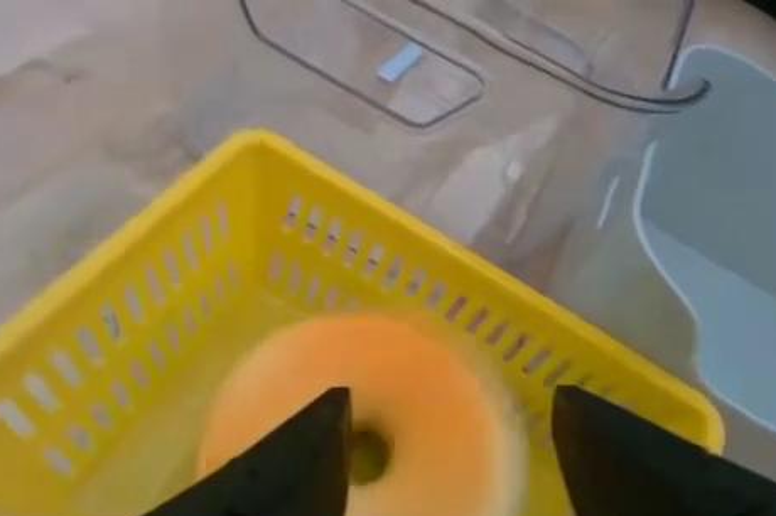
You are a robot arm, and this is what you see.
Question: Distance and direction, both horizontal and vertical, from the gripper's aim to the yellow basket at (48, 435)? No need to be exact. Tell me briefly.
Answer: You'd go 93 millimeters to the left and 16 millimeters down.

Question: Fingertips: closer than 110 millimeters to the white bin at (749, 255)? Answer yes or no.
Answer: No

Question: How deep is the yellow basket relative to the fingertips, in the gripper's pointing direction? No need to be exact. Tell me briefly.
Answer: 13 millimeters along the approach axis.

